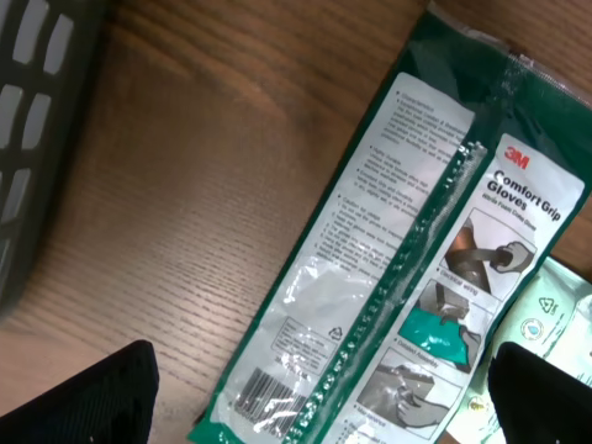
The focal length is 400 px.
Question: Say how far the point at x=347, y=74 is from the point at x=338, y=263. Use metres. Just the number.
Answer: 0.112

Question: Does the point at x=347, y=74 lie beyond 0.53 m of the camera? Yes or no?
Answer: No.

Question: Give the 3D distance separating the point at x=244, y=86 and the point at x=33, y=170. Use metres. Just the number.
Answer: 0.122

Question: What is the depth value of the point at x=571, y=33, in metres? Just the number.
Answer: 0.229

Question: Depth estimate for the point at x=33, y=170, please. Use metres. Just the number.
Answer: 0.218

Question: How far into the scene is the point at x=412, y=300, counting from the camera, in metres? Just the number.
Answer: 0.232

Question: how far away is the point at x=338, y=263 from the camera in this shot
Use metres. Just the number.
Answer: 0.237

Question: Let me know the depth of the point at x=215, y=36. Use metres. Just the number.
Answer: 0.235

